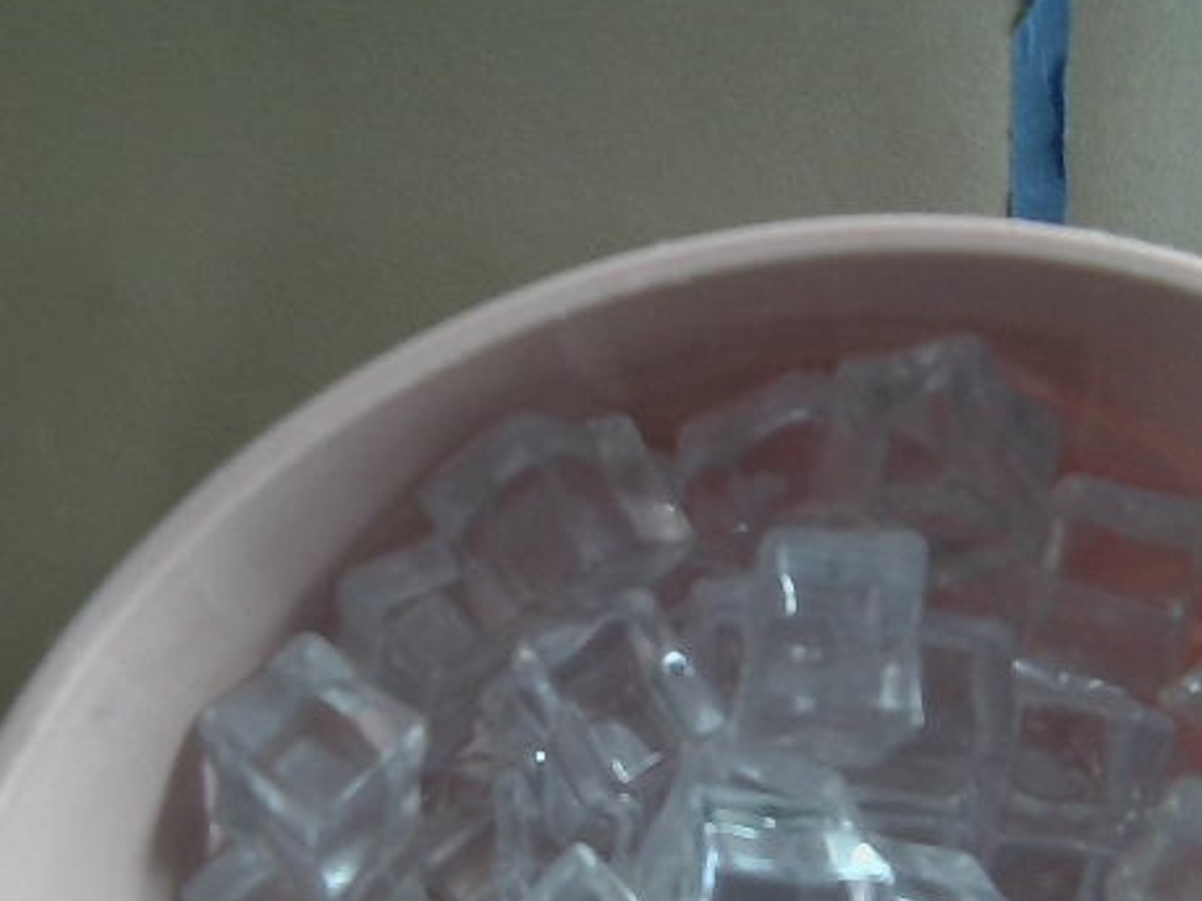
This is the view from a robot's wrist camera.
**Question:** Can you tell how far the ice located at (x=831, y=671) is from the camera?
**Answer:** 148 mm

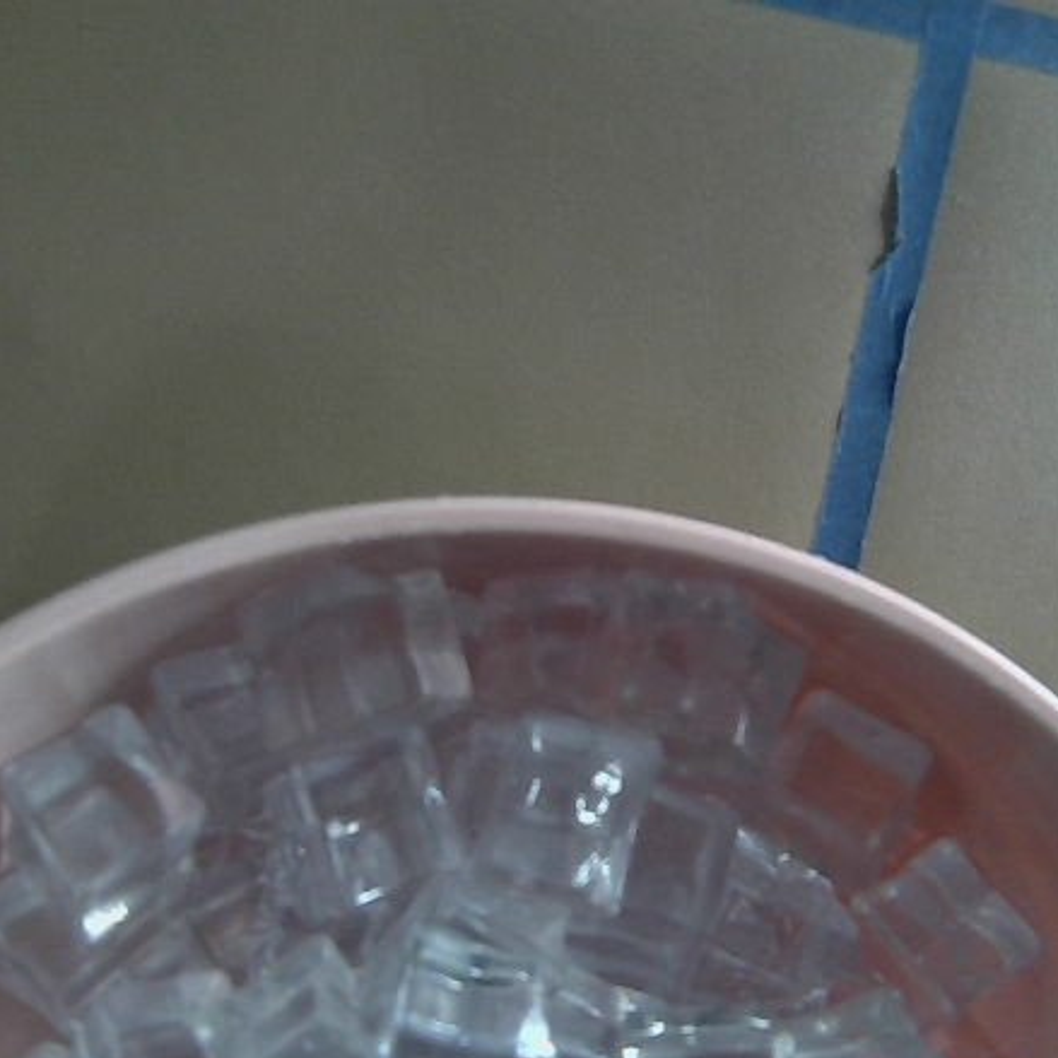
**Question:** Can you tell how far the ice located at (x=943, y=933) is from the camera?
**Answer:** 180 mm

